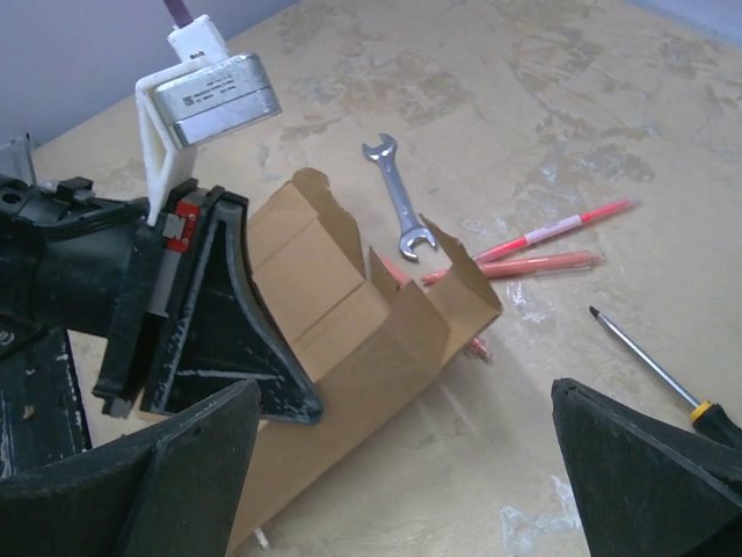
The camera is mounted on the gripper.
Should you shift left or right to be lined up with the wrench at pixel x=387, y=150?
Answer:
To grasp the wrench at pixel x=387, y=150, the jaws have to slide left.
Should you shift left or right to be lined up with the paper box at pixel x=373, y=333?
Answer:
To grasp the paper box at pixel x=373, y=333, the jaws have to slide left.
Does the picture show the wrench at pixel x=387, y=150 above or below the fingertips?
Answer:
In the picture, the wrench at pixel x=387, y=150 is above the fingertips.
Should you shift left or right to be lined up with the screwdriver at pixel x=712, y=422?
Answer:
To grasp the screwdriver at pixel x=712, y=422, the jaws have to slide right.
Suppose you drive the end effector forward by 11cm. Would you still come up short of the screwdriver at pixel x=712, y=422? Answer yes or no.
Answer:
No.
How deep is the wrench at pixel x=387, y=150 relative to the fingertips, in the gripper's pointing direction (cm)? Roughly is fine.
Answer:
Projected onto the approach axis, the distance from the fingertips to the wrench at pixel x=387, y=150 comes to 38cm.
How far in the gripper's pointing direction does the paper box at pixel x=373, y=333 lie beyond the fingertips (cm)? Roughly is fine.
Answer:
The approach-axis offset between the TCP and the paper box at pixel x=373, y=333 is 8cm.
